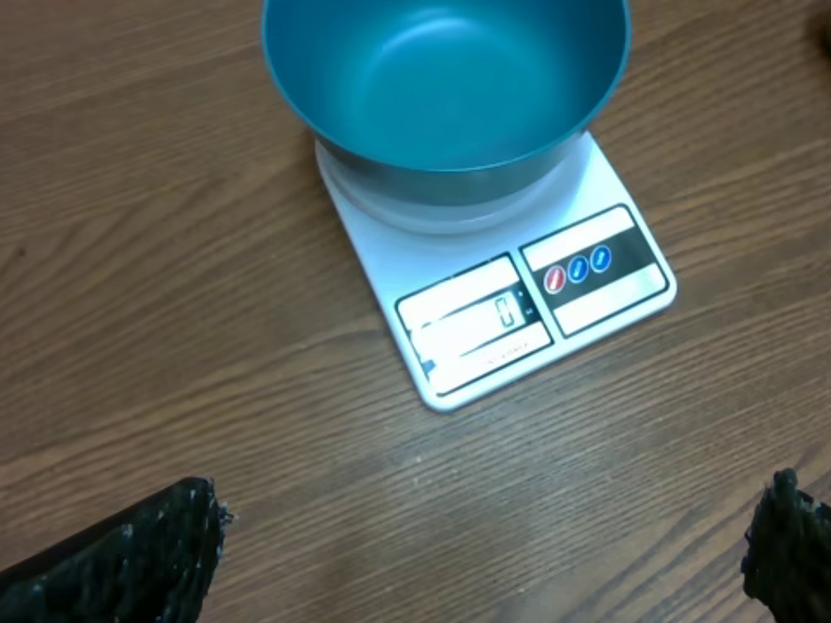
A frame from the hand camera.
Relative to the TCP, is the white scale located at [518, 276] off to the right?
yes
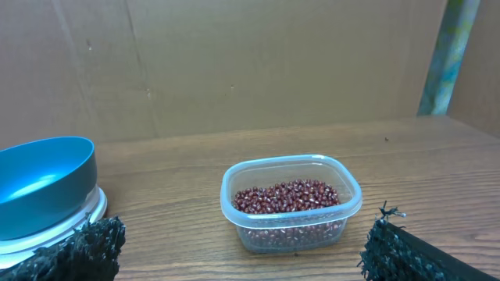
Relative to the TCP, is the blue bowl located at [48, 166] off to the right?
no
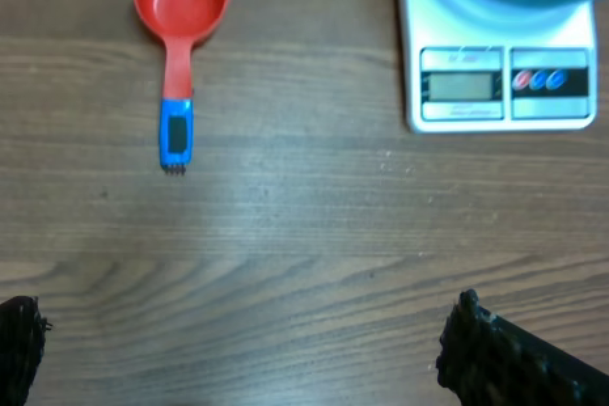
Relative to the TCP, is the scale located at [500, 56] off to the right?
yes
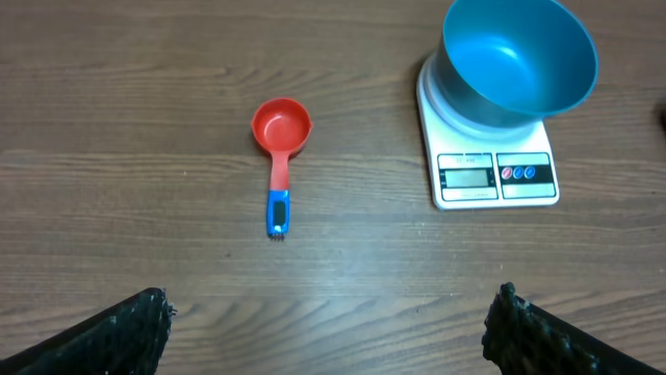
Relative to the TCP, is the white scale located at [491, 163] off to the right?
yes
